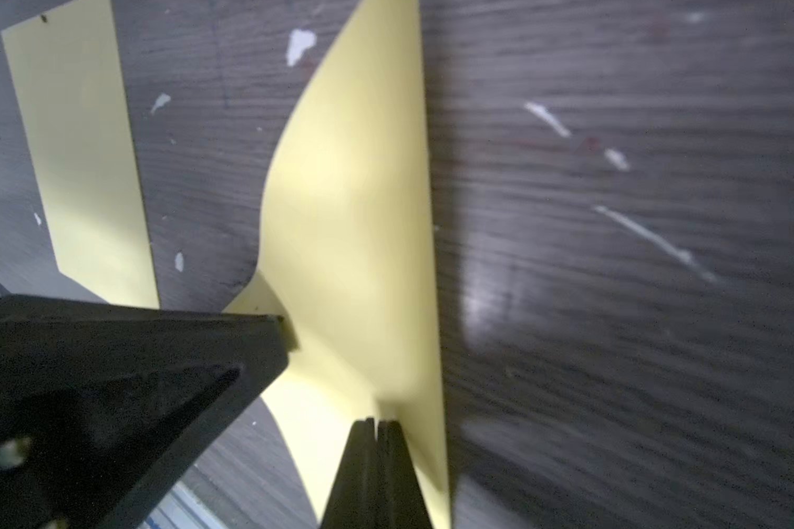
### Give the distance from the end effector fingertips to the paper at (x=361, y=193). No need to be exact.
Approximately 6 cm

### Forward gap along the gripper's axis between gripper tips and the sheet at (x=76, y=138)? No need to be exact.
Approximately 12 cm

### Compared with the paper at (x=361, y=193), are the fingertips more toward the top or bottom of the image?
Bottom

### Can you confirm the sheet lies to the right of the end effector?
No

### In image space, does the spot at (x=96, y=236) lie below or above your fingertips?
Above

